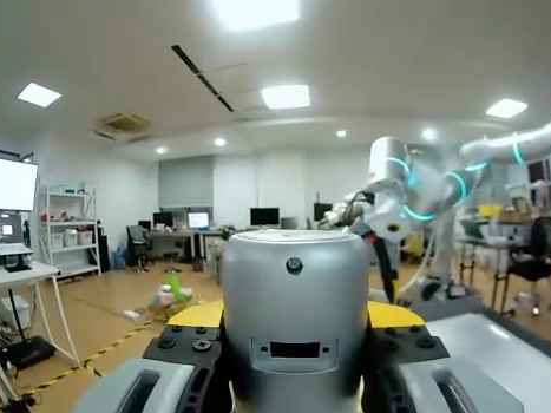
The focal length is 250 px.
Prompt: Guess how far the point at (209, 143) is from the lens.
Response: 4.68 m

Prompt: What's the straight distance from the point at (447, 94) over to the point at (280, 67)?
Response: 2.39 m

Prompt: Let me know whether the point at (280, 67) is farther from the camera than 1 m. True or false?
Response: true

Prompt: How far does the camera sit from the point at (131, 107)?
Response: 2.98 m

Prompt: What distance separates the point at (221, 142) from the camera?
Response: 4.70 m

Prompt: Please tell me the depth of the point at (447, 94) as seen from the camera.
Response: 2.66 m

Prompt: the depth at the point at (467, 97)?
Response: 2.58 m

